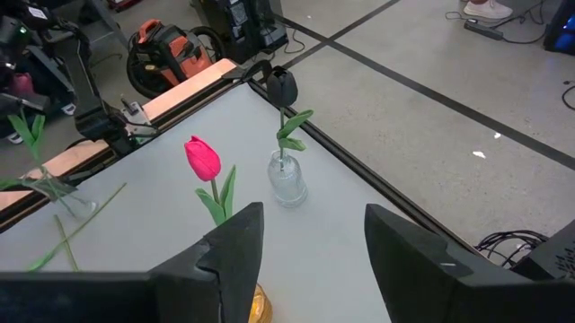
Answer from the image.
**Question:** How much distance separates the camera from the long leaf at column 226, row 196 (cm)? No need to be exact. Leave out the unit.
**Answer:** 31

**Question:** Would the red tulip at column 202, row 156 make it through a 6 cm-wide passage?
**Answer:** yes

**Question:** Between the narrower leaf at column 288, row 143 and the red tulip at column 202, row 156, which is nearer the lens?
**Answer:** red tulip

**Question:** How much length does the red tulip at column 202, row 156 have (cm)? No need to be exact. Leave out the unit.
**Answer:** 4

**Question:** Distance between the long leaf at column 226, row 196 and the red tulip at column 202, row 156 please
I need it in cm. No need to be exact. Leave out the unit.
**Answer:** 6

